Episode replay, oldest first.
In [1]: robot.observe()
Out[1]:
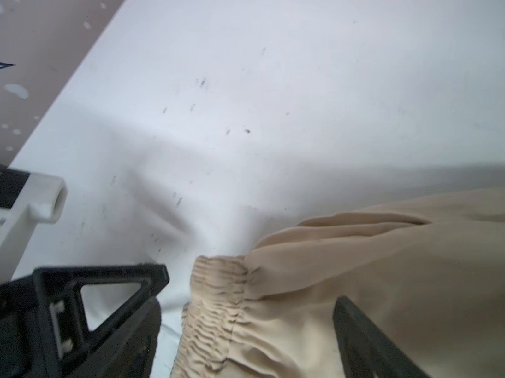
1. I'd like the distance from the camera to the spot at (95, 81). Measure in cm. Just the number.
32.5
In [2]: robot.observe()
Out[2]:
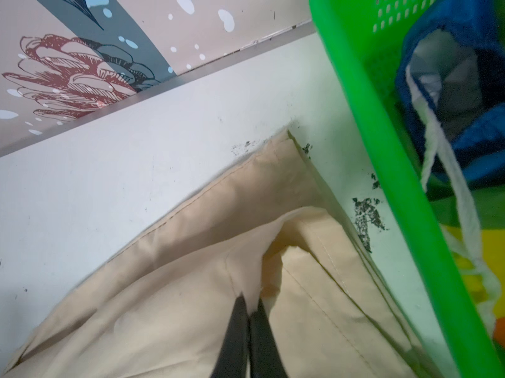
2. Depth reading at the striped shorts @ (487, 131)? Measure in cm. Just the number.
11.8
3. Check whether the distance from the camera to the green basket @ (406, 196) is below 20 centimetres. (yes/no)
Yes
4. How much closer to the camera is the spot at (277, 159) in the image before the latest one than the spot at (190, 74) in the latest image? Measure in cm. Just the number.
10.8
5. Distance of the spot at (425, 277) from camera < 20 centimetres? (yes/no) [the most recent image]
Yes
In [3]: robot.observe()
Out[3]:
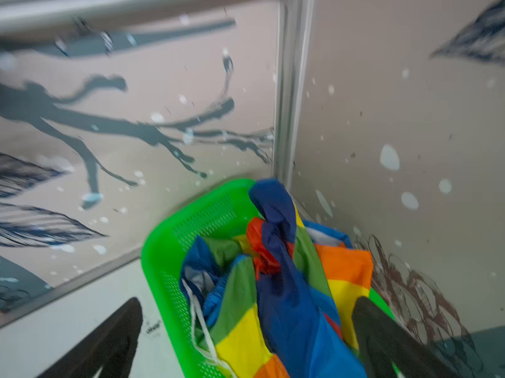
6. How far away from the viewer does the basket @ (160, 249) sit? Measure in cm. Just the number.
37.9
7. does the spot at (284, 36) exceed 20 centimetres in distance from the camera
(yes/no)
Yes
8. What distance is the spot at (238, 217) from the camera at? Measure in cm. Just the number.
47.7
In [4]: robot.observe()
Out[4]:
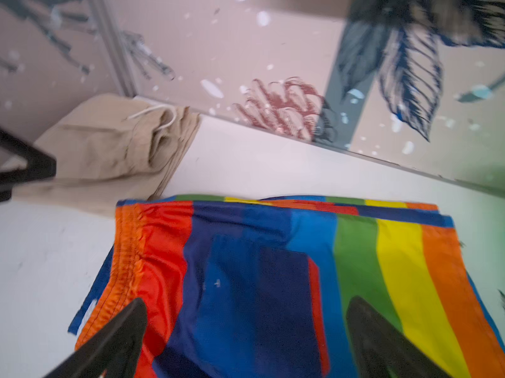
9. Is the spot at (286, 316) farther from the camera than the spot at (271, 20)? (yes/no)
No
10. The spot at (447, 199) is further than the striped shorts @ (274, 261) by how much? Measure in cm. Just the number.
12.4
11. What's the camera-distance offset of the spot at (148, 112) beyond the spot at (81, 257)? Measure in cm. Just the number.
14.7
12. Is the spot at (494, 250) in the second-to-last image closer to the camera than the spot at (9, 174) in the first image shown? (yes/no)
No
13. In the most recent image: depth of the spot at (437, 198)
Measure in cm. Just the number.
40.6
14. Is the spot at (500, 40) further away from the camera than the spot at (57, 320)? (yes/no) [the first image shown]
Yes
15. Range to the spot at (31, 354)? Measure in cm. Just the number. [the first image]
11.3
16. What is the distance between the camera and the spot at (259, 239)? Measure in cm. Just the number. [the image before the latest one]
32.0
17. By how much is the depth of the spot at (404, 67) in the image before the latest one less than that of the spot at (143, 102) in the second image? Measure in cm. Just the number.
9.8
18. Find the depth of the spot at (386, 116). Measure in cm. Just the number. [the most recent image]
44.6
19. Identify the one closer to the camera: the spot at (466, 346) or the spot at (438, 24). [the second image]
spot at (466, 346)
